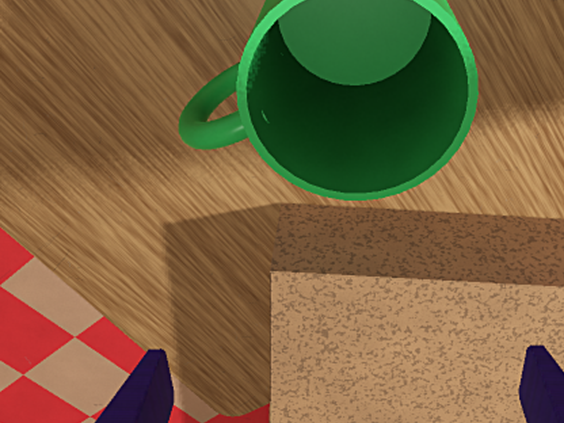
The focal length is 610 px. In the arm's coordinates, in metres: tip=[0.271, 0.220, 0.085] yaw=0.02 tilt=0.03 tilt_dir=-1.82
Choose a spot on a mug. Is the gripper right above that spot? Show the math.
Mug: pixel (347, 71)
Where the gripper would land: (347, 64)
Error right in the image ≈ 0.000 m
Error up in the image ≈ -0.003 m
Image right, in the arm's axes = (cos(yaw), sin(yaw)) = (cos(0.02), sin(0.02)) = (1.000, 0.020)
Image up, in the arm's axes = (-sin(yaw), cos(yaw)) = (-0.020, 1.000)
Move = error right × image right + error up × image up = 0.000 × (1.000, 0.020) + (-0.003) × (-0.020, 1.000) = (0.000, -0.003) m
Goal = tip + move = (0.271, 0.220) + (0.000, -0.003) = (0.271, 0.217) m
Length of the move = √(0.000² + (-0.003)²) = 0.003 m
Lined up (within 0.02 m)? 0.003 < 0.02, so yes
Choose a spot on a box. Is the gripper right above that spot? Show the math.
Box: pixel (461, 323)
Where the gripper would land: (347, 64)
Error right in the image ≈ 0.055 m
Error up in the image ≈ -0.110 m
Image right, in the arm's axes = (cos(yaw), sin(yaw)) = (cos(0.02), sin(0.02)) = (1.000, 0.020)
Image up, in the arm's axes = (-sin(yaw), cos(yaw)) = (-0.020, 1.000)
Move = error right × image right + error up × image up = 0.055 × (1.000, 0.020) + (-0.110) × (-0.020, 1.000) = (0.057, -0.109) m
Goal = tip + move = (0.271, 0.220) + (0.057, -0.109) = (0.328, 0.111) m
Length of the move = √(0.057² + (-0.109)²) = 0.123 m
Lined up (within 0.02 m)? 0.123 ≥ 0.02, so no
